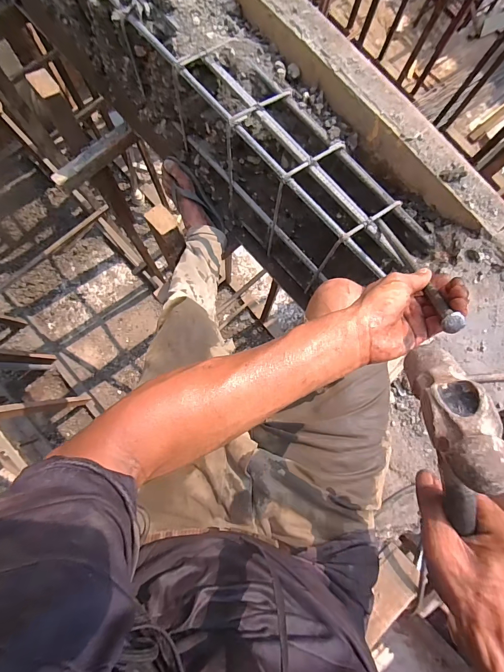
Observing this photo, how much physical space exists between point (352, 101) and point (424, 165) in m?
0.178

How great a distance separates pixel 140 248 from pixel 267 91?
3.989 feet

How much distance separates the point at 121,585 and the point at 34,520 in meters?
0.061

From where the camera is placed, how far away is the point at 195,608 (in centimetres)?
28.1

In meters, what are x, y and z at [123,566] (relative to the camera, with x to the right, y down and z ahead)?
(-0.075, 0.135, 0.198)

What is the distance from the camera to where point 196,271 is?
0.794 metres

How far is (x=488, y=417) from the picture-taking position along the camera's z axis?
0.681 ft

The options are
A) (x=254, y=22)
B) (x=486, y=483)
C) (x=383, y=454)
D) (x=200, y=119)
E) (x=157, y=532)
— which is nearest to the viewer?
(x=486, y=483)

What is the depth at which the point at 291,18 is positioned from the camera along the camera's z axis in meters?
0.611

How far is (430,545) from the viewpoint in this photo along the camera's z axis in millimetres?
273

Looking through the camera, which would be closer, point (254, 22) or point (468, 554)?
point (468, 554)

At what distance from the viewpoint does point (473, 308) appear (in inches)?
22.61

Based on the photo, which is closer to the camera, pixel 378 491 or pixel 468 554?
pixel 468 554

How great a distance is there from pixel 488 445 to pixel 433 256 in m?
0.516

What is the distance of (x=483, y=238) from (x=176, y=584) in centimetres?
67.1

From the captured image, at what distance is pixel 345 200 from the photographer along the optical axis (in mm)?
622

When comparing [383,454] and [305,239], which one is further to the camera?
[305,239]

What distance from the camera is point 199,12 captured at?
0.642m

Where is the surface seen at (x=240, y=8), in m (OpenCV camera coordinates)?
(-0.022, -0.637, 0.655)

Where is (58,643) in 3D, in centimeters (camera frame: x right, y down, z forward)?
(-8.5, 13.4, 14.7)

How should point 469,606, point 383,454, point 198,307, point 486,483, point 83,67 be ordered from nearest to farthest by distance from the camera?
point 486,483 < point 469,606 < point 383,454 < point 198,307 < point 83,67

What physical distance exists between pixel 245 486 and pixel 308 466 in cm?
8.3

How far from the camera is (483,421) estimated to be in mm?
207
